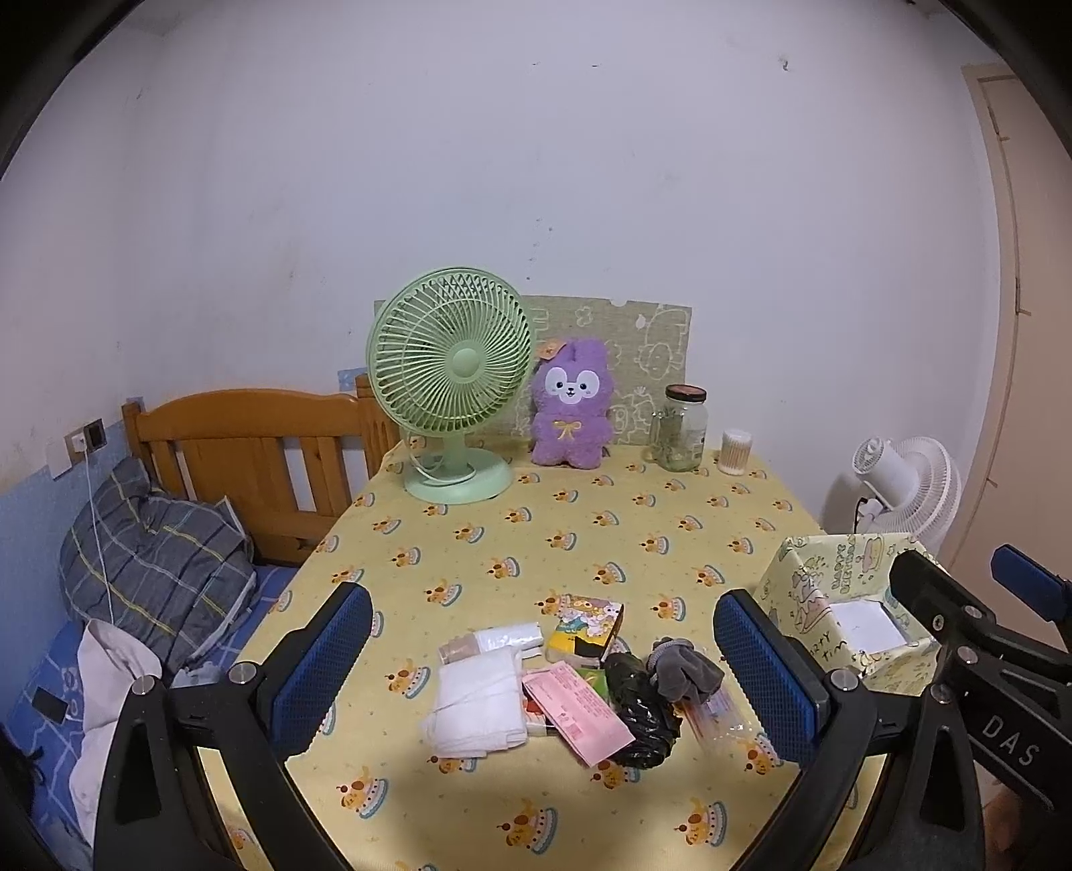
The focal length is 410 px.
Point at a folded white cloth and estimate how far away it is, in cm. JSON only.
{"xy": [480, 704], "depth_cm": 25.3}
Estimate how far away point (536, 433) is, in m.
0.705
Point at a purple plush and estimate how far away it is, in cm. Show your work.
Pixel: (570, 406)
Edge pixels: (572, 339), (572, 467)
Size in the image = 467 - 339 = 128 px
Real size ≈ 22.7 cm
Distance from the camera = focal length * real size / size in the image = 410 * 22.7 / 128 = 72.7 cm
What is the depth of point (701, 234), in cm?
62.8
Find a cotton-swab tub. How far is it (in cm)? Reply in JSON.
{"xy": [735, 453], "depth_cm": 67.6}
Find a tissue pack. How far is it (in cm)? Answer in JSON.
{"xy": [583, 630], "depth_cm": 33.9}
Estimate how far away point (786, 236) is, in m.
0.609
